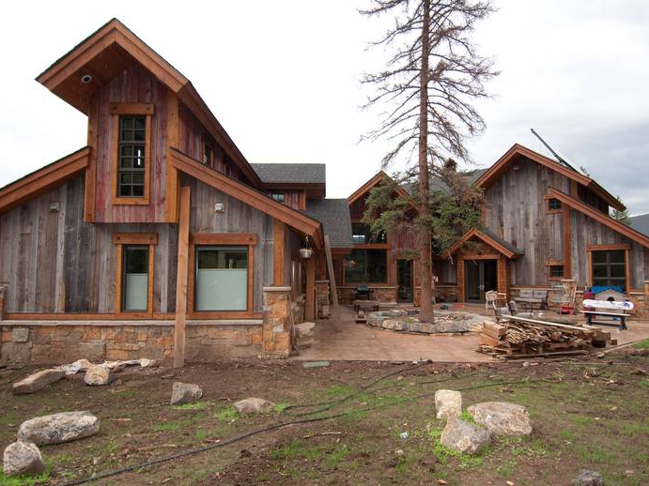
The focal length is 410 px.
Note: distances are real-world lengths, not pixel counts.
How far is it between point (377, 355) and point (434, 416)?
406 centimetres

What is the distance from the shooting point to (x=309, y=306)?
15.4 m

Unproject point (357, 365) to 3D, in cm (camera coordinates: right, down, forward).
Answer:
(71, 262, 876)

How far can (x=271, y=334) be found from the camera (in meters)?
9.10

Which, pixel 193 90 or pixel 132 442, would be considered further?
pixel 193 90

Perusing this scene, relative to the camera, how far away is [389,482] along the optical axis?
3874 millimetres

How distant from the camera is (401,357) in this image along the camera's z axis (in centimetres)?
934

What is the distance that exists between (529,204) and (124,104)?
1802 cm

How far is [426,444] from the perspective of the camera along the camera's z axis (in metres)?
4.69

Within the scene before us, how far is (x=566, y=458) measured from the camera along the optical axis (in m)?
4.29

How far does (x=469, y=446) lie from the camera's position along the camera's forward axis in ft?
14.2

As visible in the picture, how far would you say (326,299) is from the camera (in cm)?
1749

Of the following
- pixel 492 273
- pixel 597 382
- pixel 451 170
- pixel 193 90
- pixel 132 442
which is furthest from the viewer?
pixel 492 273

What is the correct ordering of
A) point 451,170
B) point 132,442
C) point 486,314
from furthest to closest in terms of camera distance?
point 486,314 → point 451,170 → point 132,442

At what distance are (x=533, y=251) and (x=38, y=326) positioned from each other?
63.9ft

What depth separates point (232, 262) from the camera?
9.51 meters

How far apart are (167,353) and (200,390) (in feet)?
9.16

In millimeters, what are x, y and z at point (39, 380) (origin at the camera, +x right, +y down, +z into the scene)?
(-5117, 2477, 7505)

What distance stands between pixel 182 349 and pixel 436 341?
6.62 m

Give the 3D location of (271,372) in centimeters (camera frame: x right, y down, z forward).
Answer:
(-105, 260, 824)

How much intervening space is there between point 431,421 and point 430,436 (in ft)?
1.77

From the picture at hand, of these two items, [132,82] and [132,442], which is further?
[132,82]
